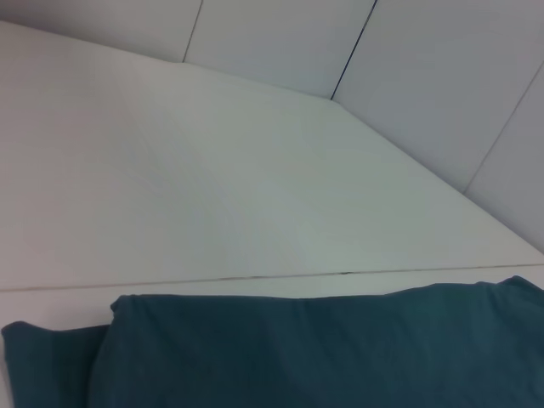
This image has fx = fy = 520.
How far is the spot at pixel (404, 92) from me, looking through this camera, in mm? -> 1048
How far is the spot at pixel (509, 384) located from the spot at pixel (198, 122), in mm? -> 484
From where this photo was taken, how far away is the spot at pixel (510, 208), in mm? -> 878
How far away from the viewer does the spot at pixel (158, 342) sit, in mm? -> 295
